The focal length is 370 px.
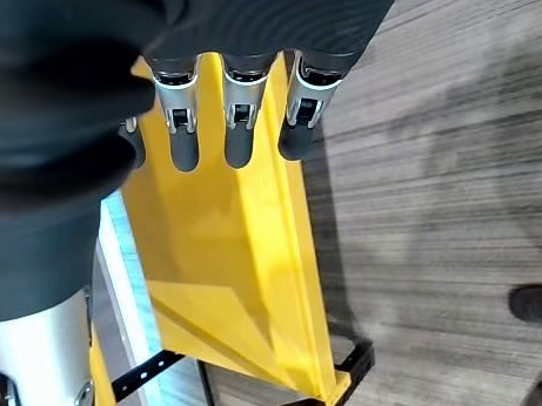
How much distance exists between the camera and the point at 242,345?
63.3cm

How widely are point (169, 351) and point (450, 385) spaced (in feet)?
1.791

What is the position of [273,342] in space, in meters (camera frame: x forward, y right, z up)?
(0.584, 0.003, -0.221)

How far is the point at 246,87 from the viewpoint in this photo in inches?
5.82

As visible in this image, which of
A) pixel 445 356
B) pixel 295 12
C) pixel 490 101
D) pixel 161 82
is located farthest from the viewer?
pixel 445 356

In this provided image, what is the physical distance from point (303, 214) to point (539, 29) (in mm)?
355

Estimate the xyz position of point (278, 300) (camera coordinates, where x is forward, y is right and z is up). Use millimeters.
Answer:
(554, 10, -147)

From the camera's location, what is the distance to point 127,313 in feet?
3.588

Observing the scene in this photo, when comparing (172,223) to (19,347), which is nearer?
(19,347)

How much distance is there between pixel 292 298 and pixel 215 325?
20.1cm

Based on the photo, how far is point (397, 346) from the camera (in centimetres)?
68.3

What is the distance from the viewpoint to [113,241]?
104.6 cm

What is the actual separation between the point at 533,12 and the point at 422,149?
0.198 m

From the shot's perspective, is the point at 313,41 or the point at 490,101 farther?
the point at 490,101

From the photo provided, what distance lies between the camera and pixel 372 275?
67.7 centimetres

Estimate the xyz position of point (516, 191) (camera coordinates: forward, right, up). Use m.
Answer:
(0.550, 0.326, 0.013)

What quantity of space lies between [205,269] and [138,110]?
594mm

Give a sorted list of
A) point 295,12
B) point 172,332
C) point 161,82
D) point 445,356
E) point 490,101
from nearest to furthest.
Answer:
1. point 295,12
2. point 161,82
3. point 490,101
4. point 445,356
5. point 172,332

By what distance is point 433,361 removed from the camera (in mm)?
656

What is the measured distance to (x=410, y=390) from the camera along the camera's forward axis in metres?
0.690

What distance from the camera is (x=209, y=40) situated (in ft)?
0.289

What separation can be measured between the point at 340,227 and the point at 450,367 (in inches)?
11.35
